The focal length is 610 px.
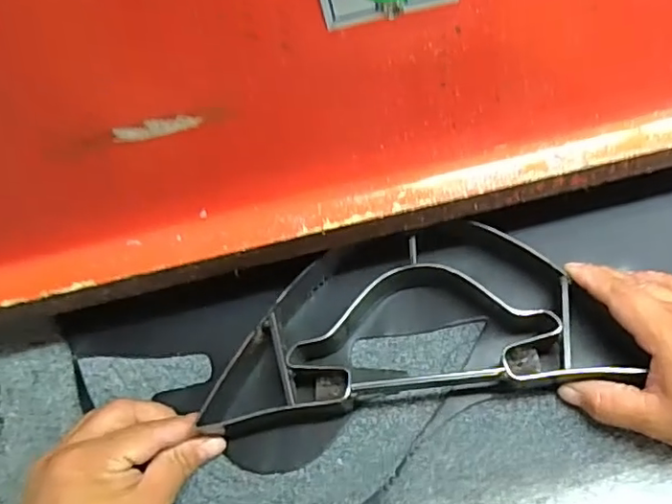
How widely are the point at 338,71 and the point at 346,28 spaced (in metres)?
0.03

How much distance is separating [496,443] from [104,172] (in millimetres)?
271

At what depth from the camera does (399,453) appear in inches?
14.62

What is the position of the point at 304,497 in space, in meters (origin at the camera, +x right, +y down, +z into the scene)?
(-0.017, 0.147, 0.374)

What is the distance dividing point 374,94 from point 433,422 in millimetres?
201

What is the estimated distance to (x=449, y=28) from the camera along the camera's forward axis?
0.29 m

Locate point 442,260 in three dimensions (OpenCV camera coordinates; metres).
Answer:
(0.076, 0.006, 0.424)

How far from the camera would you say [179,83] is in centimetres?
29.6

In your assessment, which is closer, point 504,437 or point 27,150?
point 27,150

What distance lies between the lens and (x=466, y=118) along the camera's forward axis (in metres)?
0.34

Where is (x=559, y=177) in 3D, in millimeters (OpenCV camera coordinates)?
(140, -47, 368)

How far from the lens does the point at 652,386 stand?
1.053ft

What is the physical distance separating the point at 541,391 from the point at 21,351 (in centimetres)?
35.4

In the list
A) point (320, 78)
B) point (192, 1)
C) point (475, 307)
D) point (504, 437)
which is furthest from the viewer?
point (475, 307)

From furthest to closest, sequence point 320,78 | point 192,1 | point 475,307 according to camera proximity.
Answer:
point 475,307 → point 320,78 → point 192,1

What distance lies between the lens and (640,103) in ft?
1.16

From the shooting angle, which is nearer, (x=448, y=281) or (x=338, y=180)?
(x=338, y=180)

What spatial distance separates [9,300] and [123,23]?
0.21 metres

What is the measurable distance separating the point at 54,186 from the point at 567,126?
0.957 feet

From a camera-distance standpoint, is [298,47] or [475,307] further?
[475,307]

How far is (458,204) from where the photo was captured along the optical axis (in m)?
0.38

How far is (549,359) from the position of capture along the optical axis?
1.202ft

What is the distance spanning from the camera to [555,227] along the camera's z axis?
434 millimetres
